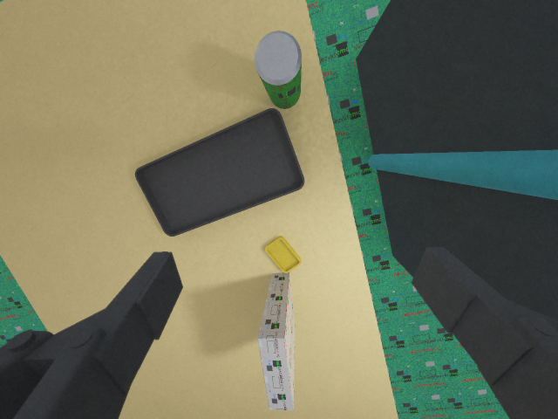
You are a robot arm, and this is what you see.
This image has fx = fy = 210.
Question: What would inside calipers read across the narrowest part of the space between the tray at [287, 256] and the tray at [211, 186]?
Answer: 77mm

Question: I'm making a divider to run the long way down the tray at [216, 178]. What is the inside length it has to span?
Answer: 289mm

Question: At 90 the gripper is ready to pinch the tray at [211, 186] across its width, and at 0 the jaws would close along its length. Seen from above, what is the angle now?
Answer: 21°

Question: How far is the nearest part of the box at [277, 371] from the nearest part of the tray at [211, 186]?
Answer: 149mm

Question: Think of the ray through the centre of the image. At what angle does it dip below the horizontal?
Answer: 75°

